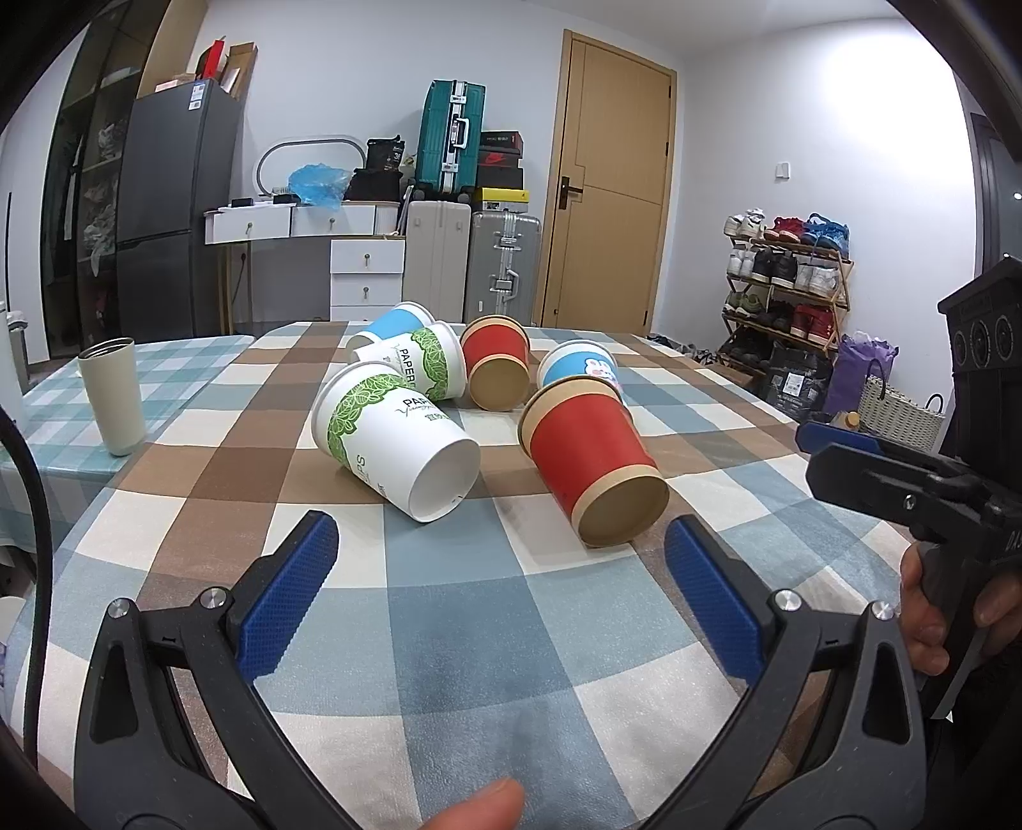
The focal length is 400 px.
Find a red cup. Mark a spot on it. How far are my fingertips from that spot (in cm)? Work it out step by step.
Where the fingertips would meet: at (501, 510), depth: about 13.1 cm
Red cup: at (590, 463), depth: about 20.8 cm
Forward = object depth - fingertip depth = 20.8 - 13.1 = 7.7 cm
Right of the fingertips: about 4.8 cm
Down from the fingertips: about -0.5 cm
Straight-line distance = sqrt(forward^2 + right^2 + down^2) = sqrt(7.7^2 + 4.8^2 + (-0.5)^2) = 9.1 cm
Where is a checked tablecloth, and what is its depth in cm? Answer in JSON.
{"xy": [447, 612], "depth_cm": 17.4}
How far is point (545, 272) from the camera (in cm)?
300.1
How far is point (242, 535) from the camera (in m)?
0.191
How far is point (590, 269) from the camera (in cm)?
310.6
